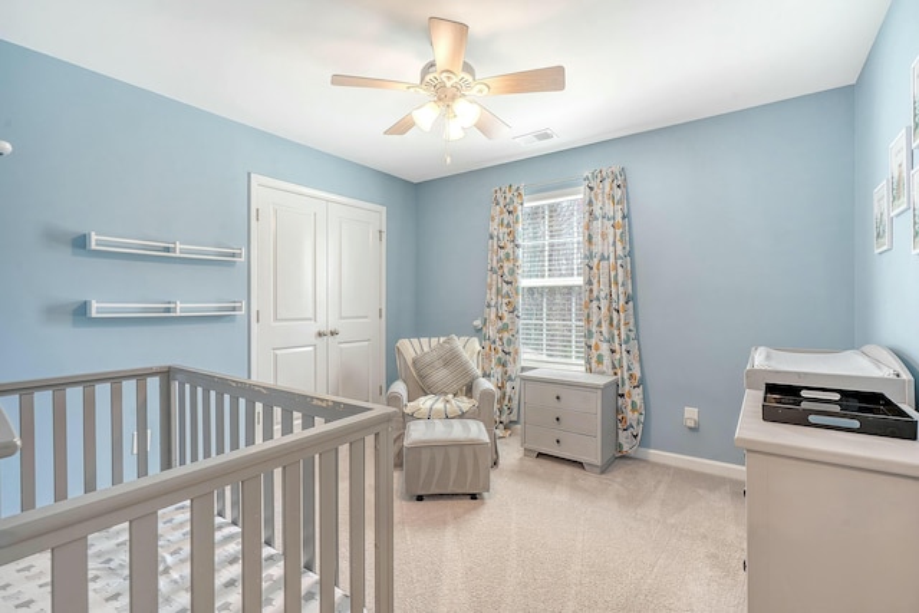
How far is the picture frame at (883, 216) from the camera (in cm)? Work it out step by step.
Endpoints: (881, 182), (883, 252)
Real span ≈ 30.8 cm
Apparent span = √((883 - 881)² + (252 - 182)²) = 70 px
Focal length ≈ 420 px
Distance = focal length × real span / apparent span = 420 × 30.8 / 70 = 184.8 cm
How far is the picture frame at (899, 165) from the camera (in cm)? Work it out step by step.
Endpoints: (900, 132), (899, 213)
Real span ≈ 31.1 cm
Apparent span = √((900 - 899)² + (213 - 132)²) = 81 px
Distance = focal length × real span / apparent span = 420 × 31.1 / 81 = 161.3 cm
